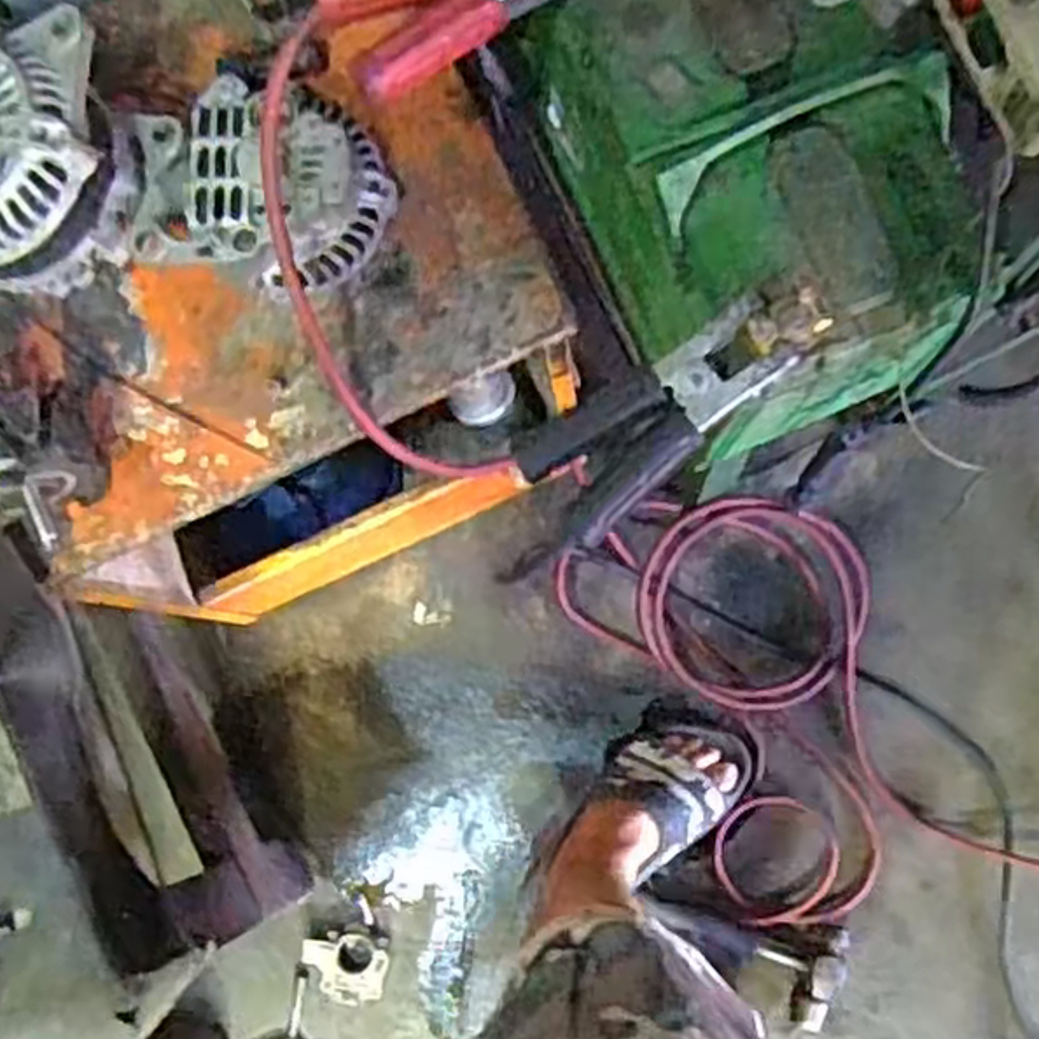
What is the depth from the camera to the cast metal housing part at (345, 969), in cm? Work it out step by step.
Opposite edges: (300, 963), (390, 963)
Real size parallel to the image plane ≈ 9.6 cm
Size in pixels = 390 − 300 = 90 px
Focal length ≈ 1140 px
Distance = focal length × real size / size in pixels = 1140 × 9.6 / 90 = 121.6 cm
